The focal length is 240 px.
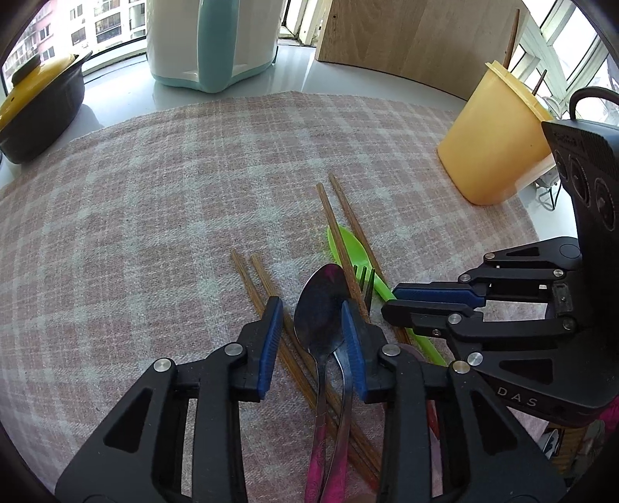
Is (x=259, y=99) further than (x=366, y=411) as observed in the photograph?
Yes

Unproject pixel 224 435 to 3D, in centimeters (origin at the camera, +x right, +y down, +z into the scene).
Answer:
(-2.1, 4.7, 4.1)

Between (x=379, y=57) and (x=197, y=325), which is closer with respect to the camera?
(x=197, y=325)

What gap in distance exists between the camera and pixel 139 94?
0.186 m

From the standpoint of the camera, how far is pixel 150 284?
0.386ft

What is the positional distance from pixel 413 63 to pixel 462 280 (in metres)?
0.443

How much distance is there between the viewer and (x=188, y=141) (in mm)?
167

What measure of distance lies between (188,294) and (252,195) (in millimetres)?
79

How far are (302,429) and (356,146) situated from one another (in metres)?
0.228

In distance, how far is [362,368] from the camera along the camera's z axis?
7.1 cm

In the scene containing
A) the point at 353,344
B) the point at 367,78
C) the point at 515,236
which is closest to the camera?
the point at 353,344

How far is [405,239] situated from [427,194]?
0.066 metres

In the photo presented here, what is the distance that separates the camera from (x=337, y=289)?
13.0 centimetres

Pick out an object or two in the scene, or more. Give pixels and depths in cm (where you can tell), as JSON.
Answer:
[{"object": "yellow plastic holder", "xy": [499, 139], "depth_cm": 15.4}, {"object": "green spoon", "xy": [348, 248], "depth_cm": 15.2}, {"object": "wooden board", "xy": [418, 43]}, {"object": "metal spoon", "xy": [319, 306], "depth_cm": 12.5}, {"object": "pink plaid cloth", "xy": [155, 201], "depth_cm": 13.9}]

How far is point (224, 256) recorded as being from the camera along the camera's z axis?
137mm

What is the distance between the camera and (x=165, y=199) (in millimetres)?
142

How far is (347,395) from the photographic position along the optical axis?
11.6cm

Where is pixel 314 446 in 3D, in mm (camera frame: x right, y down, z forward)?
(2, 117, 101)
